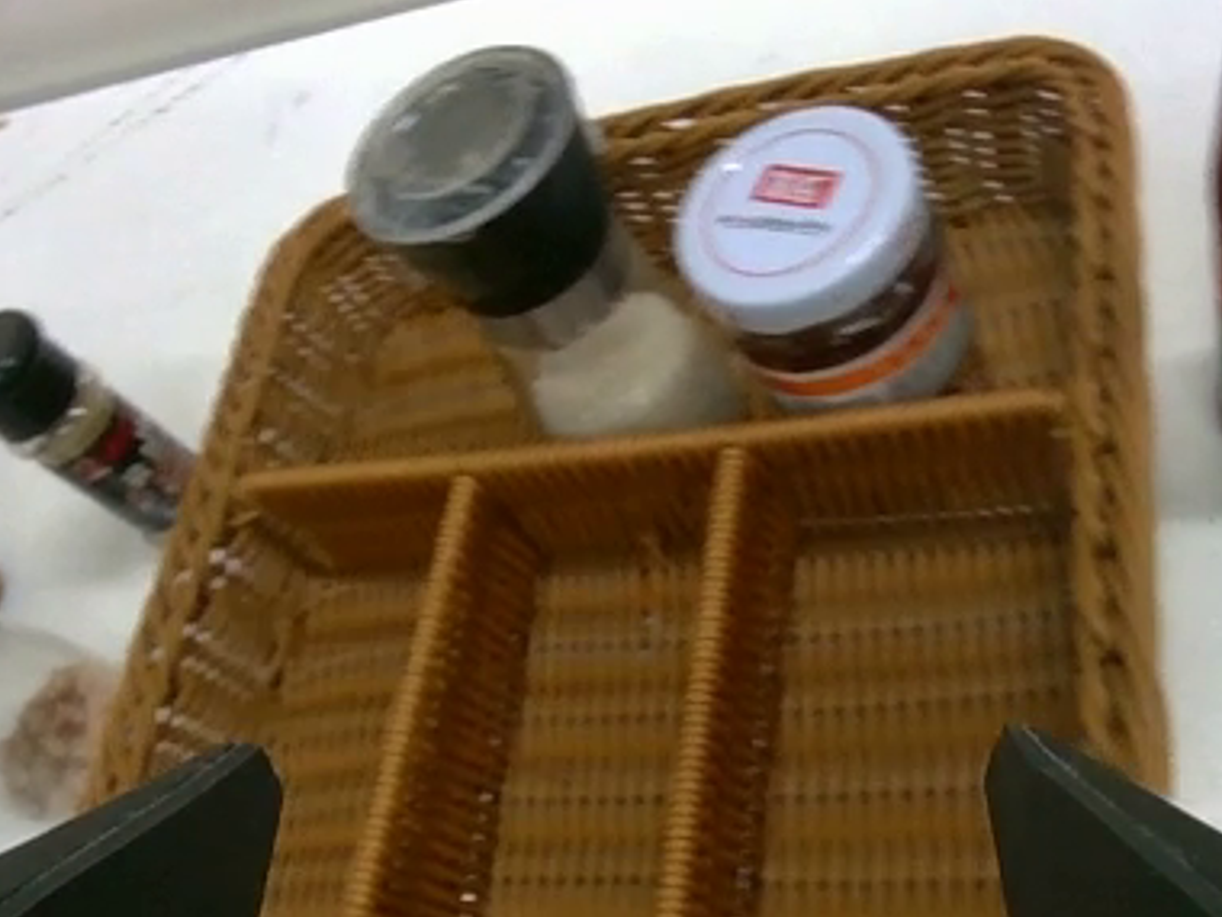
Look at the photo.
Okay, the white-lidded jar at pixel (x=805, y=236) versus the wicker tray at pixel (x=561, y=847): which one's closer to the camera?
white-lidded jar

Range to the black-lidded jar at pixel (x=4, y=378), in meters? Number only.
0.407

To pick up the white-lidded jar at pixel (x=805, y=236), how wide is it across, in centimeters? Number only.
5.9

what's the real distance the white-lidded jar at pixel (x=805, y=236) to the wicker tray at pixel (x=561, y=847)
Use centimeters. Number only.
18.0

